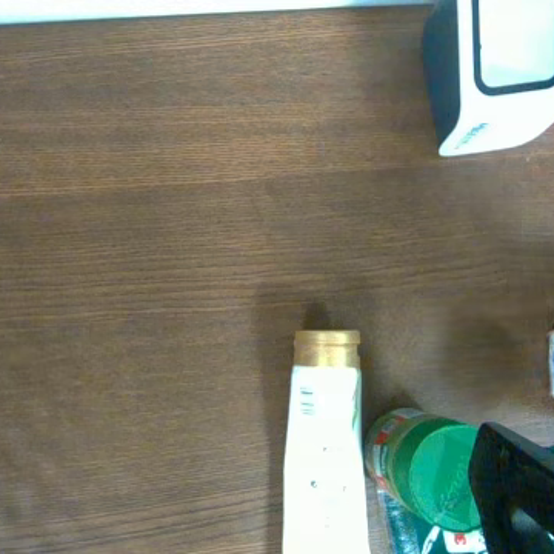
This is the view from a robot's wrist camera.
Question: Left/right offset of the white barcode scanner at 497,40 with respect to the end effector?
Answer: 19.4 centimeters right.

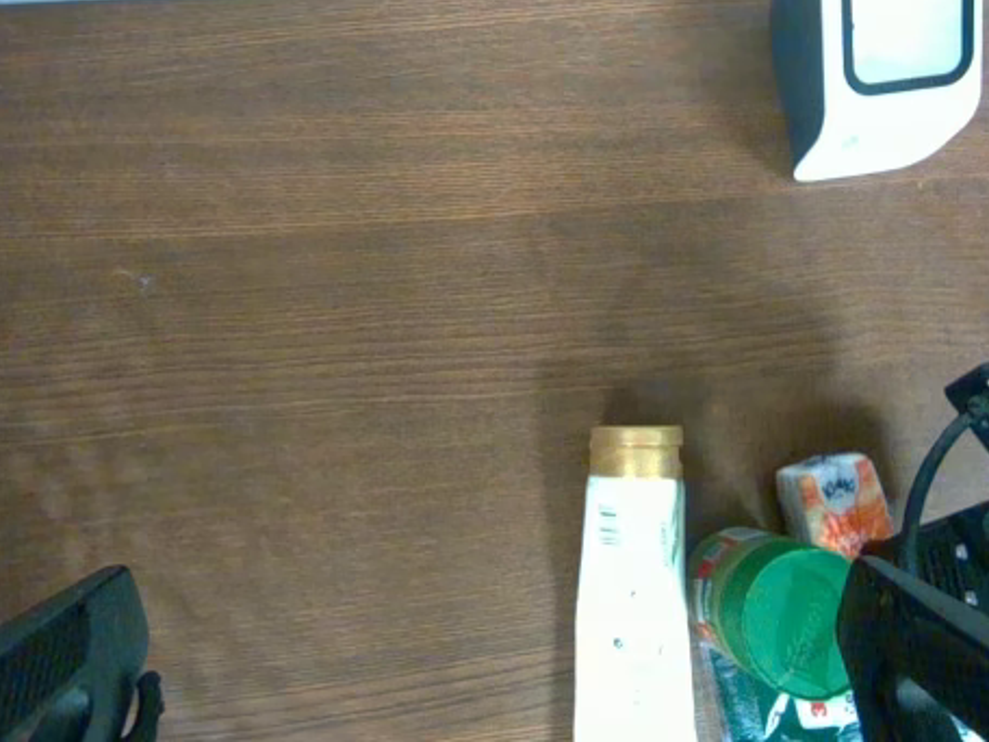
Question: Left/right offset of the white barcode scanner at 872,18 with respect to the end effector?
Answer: 19.2 centimeters right.

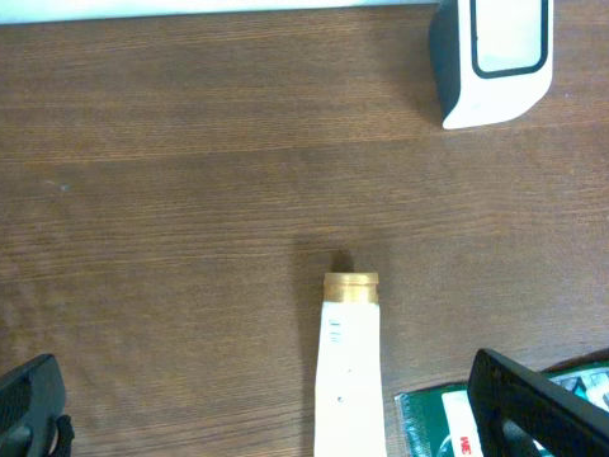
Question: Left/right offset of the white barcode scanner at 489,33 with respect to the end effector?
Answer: 19.2 centimeters right.

